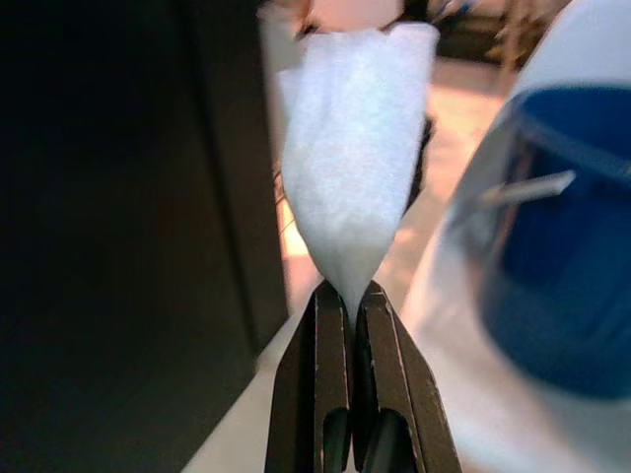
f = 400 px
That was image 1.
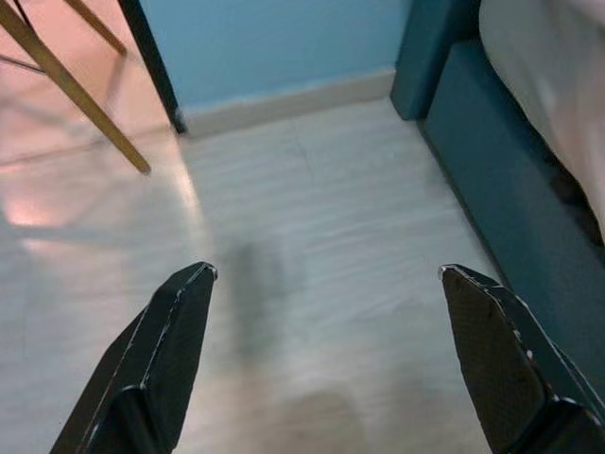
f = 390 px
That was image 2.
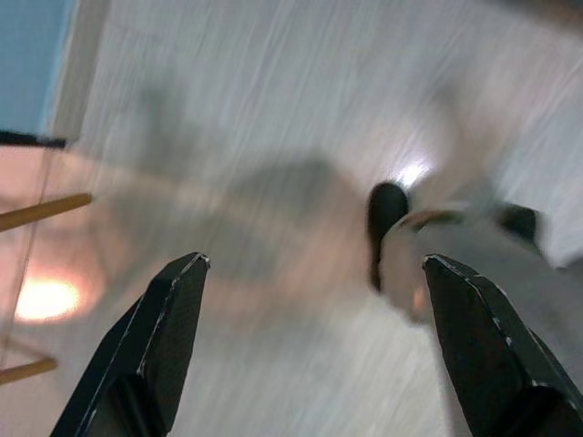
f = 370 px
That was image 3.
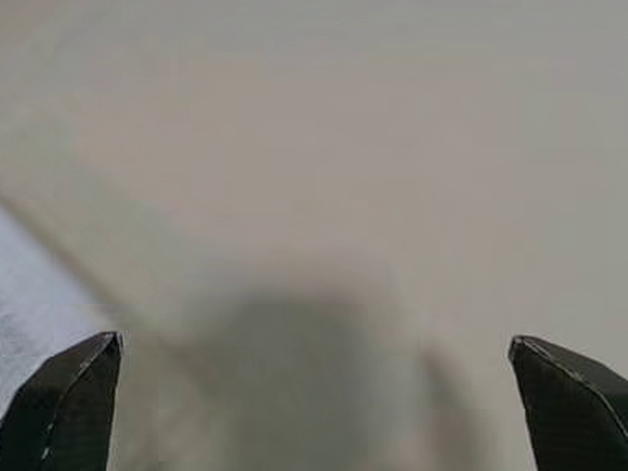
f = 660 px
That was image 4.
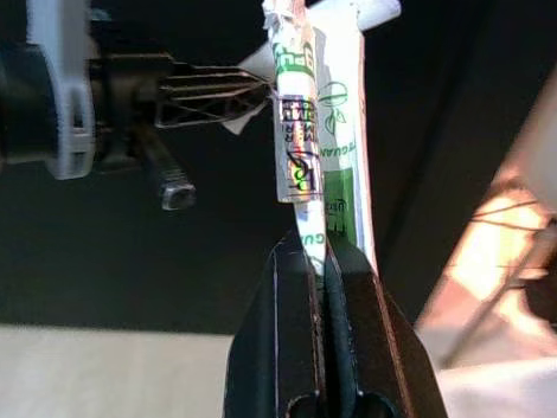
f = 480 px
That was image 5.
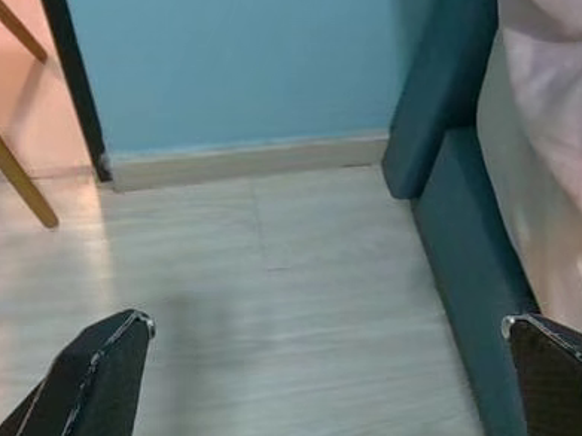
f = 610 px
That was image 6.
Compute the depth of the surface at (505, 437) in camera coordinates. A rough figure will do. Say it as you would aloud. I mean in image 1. Thirty-nine centimetres
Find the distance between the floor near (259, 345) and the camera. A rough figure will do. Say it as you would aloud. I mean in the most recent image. Eighty-two centimetres
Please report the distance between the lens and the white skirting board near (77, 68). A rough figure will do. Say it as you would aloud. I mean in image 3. Sixty centimetres
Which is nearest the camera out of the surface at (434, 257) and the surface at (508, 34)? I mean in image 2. The surface at (508, 34)
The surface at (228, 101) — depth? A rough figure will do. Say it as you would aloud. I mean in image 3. Sixty-two centimetres
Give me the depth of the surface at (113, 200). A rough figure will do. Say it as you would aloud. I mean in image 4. Nineteen centimetres
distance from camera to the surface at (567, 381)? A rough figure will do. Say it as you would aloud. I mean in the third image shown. Seven centimetres
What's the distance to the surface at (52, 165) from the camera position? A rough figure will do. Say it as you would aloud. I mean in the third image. Sixty-seven centimetres
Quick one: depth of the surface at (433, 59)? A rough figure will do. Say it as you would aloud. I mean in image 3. Fifty-eight centimetres
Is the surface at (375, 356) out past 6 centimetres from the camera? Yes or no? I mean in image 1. Yes
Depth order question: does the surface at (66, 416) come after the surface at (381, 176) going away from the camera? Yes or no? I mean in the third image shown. No
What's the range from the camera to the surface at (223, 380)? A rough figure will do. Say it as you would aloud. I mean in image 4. Sixteen centimetres
